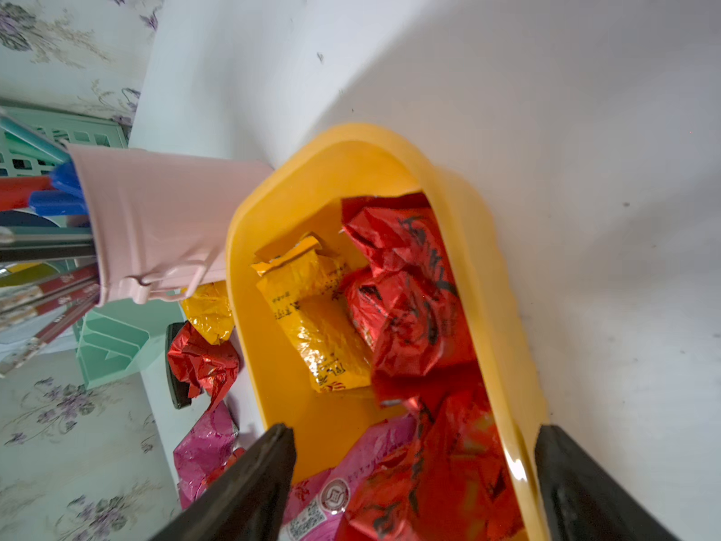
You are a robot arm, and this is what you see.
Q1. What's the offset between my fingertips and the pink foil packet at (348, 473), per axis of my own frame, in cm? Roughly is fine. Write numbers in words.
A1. left three centimetres, down seven centimetres, forward three centimetres

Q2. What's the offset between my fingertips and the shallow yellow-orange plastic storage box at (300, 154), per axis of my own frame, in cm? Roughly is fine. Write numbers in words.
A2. left five centimetres, up seven centimetres, forward seven centimetres

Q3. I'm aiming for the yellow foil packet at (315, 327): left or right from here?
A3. left

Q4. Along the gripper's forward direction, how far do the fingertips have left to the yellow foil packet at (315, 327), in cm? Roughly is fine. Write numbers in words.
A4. seven centimetres

